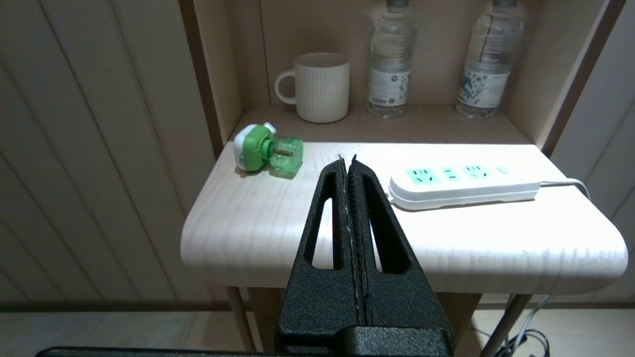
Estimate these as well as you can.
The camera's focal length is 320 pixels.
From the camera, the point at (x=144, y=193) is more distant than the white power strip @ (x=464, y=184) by 44.7 centimeters.
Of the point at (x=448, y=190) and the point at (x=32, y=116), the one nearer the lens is the point at (x=448, y=190).
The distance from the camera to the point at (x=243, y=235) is 35.3 centimeters.
